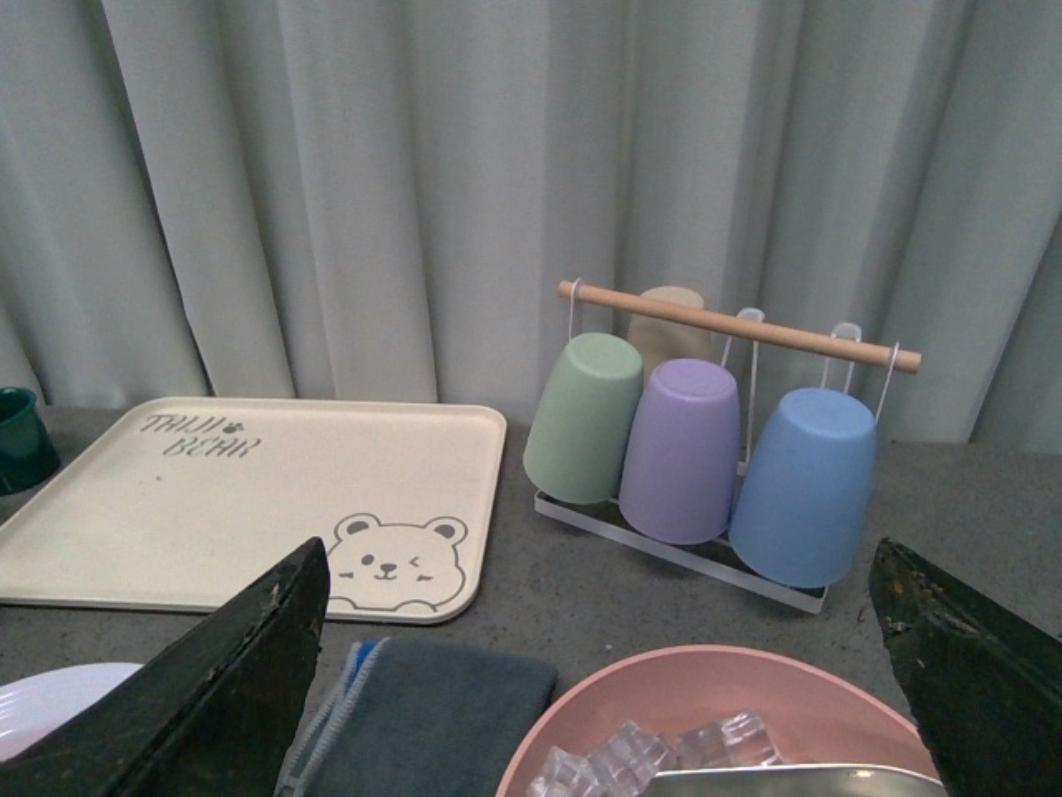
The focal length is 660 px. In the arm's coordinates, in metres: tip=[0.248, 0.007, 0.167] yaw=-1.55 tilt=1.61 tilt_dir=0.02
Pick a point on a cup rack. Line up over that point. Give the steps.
Cup rack: at (714, 557)
Spot straight below the gripper: below the image
Gap right in the image: about 0.116 m
Gap up in the image: about 0.294 m
Image right, in the arm's axes = (cos(yaw), sin(yaw)) = (cos(-1.55), sin(-1.55)) = (0.021, -1.000)
Image up, in the arm's axes = (-sin(yaw), cos(yaw)) = (1.000, 0.021)
Move = gap right * image right + gap up * image up = 0.116 * (0.021, -1.000) + 0.294 * (1.000, 0.021) = (0.296, -0.110) m
New position = tip + move = (0.248, 0.007) + (0.296, -0.110) = (0.544, -0.103) m
Length of the move = sqrt(0.296^2 + (-0.110)^2) = 0.316 m
Already lined up (within 0.02 m)? 0.316 >= 0.02, so no
